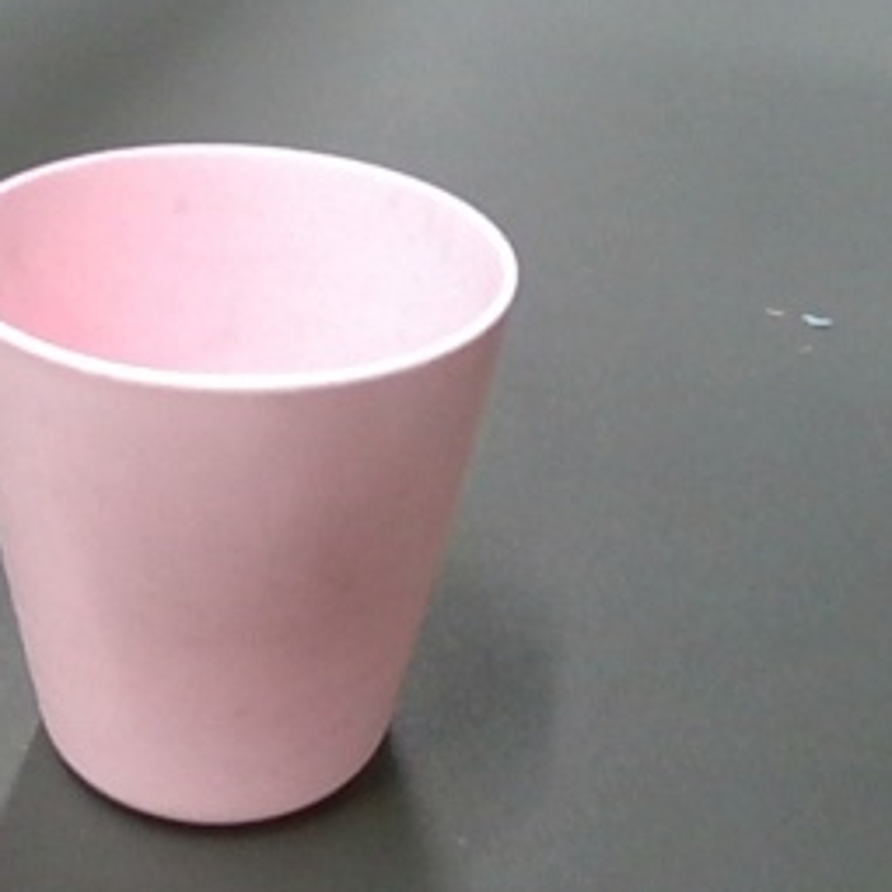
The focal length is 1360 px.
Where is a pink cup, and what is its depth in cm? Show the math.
Pixel: (229, 344)
Edge pixels: (227, 148), (227, 820)
Span in the image = 820 − 148 = 672 px
Physical span ≈ 10.0 cm
Depth = focal length × physical span ÷ span in the image = 1360 × 10.0 ÷ 672 = 20.2 cm
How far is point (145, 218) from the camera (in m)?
0.202
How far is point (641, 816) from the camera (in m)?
0.207
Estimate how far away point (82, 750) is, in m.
0.202
